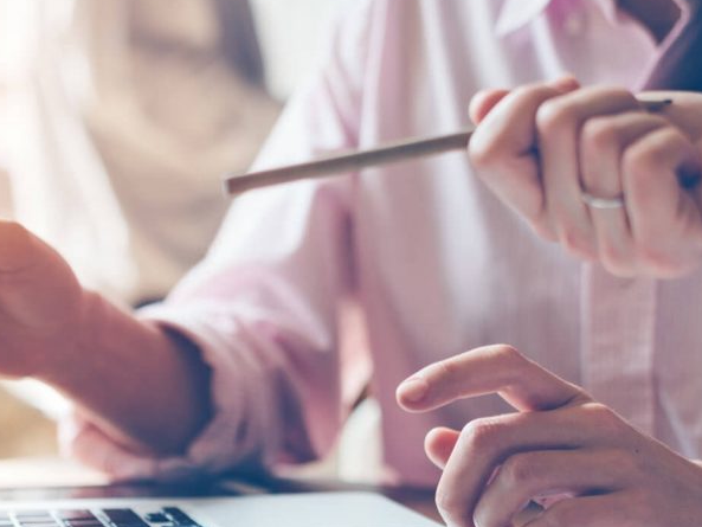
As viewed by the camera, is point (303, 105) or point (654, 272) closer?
point (654, 272)

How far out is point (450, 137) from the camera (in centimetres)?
51

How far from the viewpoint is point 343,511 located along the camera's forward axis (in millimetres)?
546

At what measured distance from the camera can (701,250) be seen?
477 millimetres

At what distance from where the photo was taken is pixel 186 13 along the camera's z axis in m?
1.40

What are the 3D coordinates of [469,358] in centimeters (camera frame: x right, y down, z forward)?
(4, 4, 47)

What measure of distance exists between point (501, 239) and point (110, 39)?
2.25 feet

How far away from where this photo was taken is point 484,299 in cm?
82

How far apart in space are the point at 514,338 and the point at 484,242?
0.22 ft

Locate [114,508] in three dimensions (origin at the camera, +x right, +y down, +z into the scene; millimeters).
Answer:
(-104, 108, 543)

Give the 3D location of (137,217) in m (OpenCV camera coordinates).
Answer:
(-0.24, -0.05, 1.39)

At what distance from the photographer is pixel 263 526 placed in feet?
1.65

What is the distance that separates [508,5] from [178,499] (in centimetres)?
44

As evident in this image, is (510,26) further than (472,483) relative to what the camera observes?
Yes

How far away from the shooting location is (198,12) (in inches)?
55.3

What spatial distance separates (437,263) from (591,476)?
0.40 meters

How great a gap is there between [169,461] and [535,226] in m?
0.30

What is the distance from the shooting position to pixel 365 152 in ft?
1.70

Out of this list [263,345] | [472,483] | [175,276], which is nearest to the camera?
[472,483]

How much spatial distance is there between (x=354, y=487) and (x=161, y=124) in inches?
30.8

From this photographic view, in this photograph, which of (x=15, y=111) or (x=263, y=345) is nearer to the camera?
(x=263, y=345)

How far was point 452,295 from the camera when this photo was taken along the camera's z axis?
0.83 m

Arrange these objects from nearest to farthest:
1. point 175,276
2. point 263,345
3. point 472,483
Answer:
1. point 472,483
2. point 263,345
3. point 175,276
